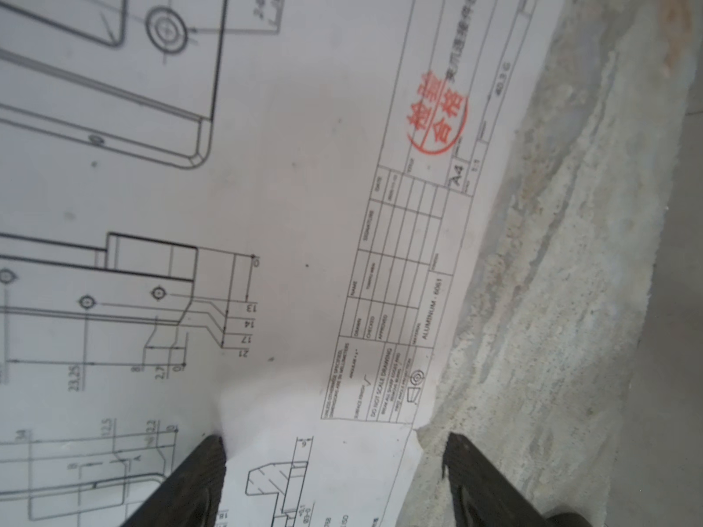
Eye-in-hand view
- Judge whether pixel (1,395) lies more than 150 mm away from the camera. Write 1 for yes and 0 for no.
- 0
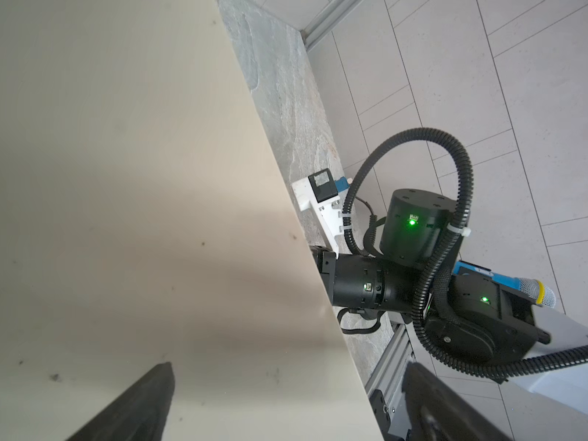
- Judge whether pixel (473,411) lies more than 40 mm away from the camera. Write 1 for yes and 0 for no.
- 1
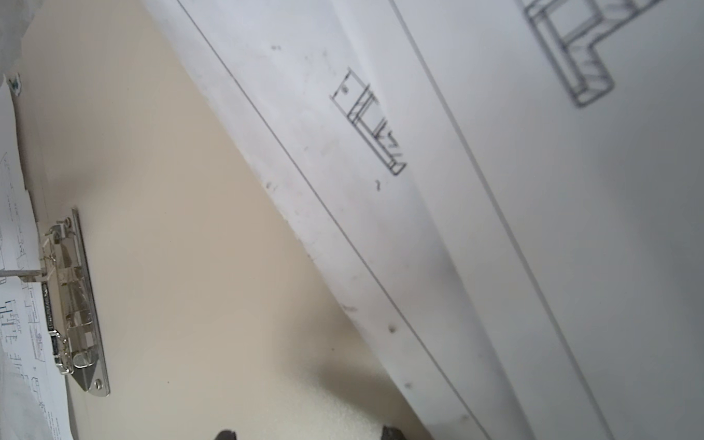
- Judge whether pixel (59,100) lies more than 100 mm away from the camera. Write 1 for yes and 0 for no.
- 1
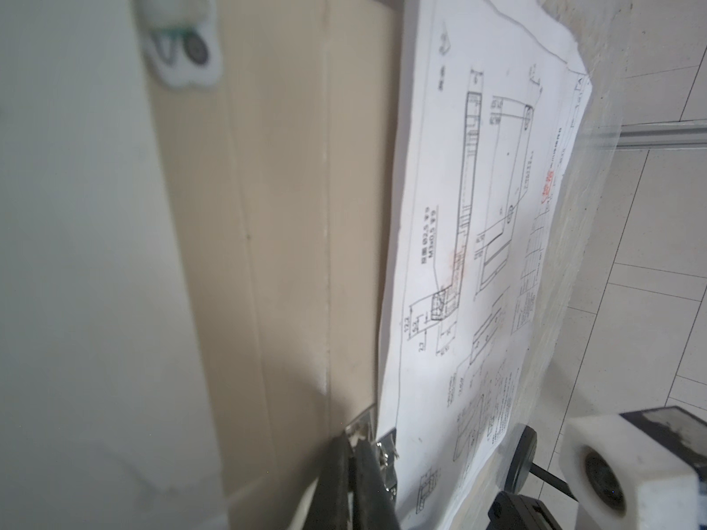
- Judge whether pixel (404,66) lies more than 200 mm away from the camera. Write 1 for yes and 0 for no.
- 0
